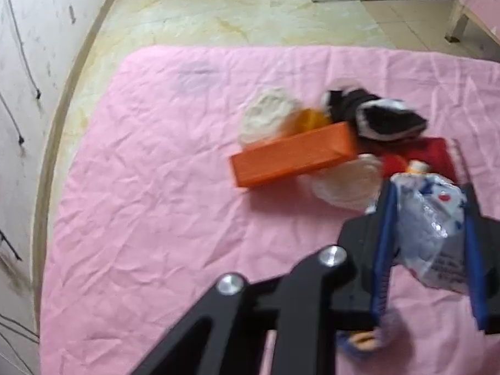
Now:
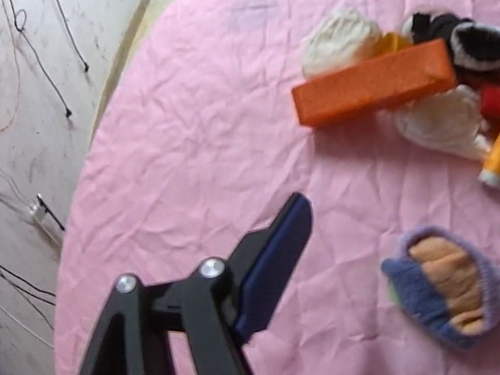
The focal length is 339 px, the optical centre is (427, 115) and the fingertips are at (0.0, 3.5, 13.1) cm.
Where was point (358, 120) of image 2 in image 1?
[283, 182]
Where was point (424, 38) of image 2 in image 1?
[336, 114]
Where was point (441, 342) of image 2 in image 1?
[350, 358]
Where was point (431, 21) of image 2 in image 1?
[344, 96]
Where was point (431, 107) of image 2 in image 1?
[339, 174]
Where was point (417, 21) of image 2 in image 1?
[333, 96]
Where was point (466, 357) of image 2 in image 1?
[371, 369]
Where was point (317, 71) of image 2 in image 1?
[249, 141]
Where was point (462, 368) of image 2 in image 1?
out of view
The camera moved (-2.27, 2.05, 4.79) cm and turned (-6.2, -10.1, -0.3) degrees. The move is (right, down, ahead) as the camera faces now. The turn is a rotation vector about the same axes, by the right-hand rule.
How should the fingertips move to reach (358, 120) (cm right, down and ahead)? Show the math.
In image 1: (283, 182)
Lens distortion: too large to triangulate
Depth by eye ≈ 21.0 cm
Right of the camera = (x - centre x) * depth / focal length = (358 - 427) * 21.0 / 339 = -4.3 cm
Down from the camera = (y - centre y) * depth / focal length = (120 - 115) * 21.0 / 339 = 0.3 cm
Offset = (right, down, depth) - fingertips = (-4.3, 0.3, 21.0) - (0.0, 3.5, 13.1) = (-4.3, -3.2, 7.9) cm
Between the fingers? no
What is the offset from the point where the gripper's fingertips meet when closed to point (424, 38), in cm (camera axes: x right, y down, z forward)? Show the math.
In image 1: (336, 114)
Lens distortion: small
With the camera's turn undone = (336, 114) rotated by (6.2, 10.1, 0.3) degrees = (398, 77)
Parallax in y = 77 - 38 = 39 px
Pixels from centre = 77 - 115 = -38 px
Depth = (focal length * move down - pixels from centre * move ahead) / parallax = (339 * 2.05 - (-38) * 4.79) / 39 = (694.95 - (-182.02)) / 39 = 876.97 / 39 = 22.5 cm
Right of the camera = (x - centre x) * depth / focal length = (424 - 427) * 22.5 / 339 = -0.2 cm
Down from the camera = (y - centre y) * depth / focal length = (38 - 115) * 22.5 / 339 = -5.1 cm
Offset = (right, down, depth) - fingertips = (-0.2, -5.1, 22.5) - (0.0, 3.5, 13.1) = (-0.2, -8.6, 9.4) cm
Between the fingers? no
